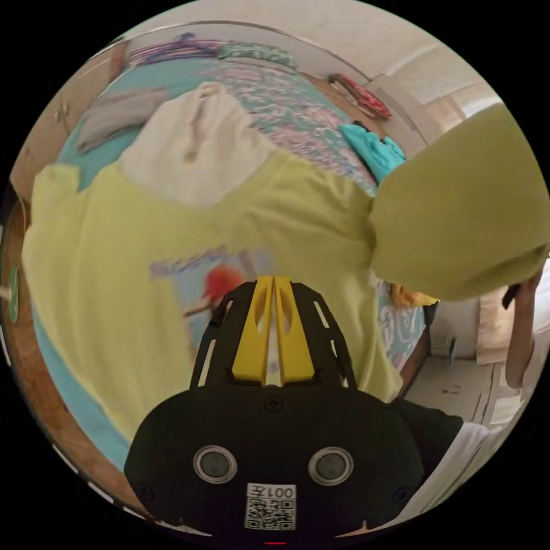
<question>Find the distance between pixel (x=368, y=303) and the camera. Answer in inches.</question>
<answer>around 11.6 in</answer>
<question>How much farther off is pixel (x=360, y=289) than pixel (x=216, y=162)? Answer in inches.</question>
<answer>around 3.1 in</answer>
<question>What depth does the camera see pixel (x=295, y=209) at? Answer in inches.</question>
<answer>around 10.1 in</answer>
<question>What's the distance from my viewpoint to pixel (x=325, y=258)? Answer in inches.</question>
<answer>around 10.4 in</answer>
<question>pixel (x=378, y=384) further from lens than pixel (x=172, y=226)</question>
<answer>yes</answer>
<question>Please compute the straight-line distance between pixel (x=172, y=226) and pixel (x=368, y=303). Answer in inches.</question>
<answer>around 14.3 in</answer>
